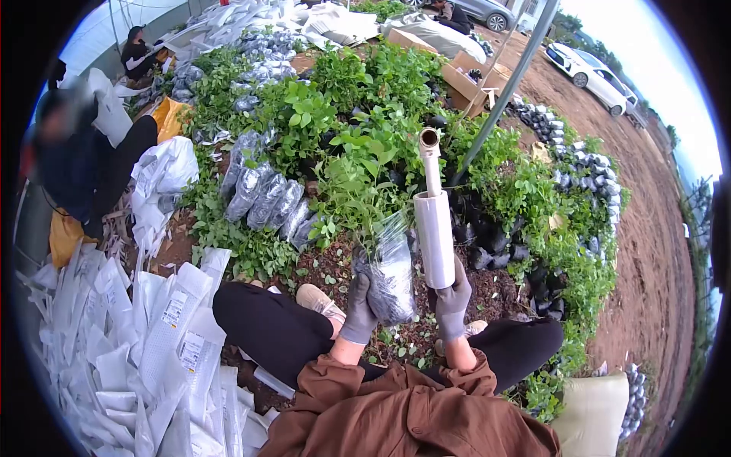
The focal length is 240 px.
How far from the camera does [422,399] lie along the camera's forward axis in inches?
10.20

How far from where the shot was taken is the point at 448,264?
0.360m

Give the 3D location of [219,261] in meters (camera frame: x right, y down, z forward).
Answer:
(-0.522, 0.089, 0.675)

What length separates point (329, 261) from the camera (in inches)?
32.05

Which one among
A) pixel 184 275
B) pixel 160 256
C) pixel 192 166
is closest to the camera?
pixel 184 275

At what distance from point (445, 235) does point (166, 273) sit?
1.003 metres

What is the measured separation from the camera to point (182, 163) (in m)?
0.736

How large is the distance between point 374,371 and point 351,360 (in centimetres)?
10.5

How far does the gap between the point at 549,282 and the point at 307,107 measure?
1299 millimetres

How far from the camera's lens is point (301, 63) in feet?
4.242

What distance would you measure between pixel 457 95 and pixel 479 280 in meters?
1.385

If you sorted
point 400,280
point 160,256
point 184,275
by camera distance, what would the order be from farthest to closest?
1. point 160,256
2. point 184,275
3. point 400,280

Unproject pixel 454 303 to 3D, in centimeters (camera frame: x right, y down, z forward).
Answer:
(13.9, 11.4, 36.4)

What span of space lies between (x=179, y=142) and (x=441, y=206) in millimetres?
1045

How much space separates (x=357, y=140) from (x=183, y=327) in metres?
0.758

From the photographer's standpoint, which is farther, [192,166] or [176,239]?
[192,166]

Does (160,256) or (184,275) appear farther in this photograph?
(160,256)

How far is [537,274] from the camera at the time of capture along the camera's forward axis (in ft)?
3.195

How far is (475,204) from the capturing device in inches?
34.58

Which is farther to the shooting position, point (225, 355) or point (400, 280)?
point (225, 355)

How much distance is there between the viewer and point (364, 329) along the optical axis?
15.61 inches

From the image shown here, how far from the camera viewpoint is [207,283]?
59.2 cm

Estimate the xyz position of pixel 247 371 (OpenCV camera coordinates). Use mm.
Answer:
(-417, 458, 607)
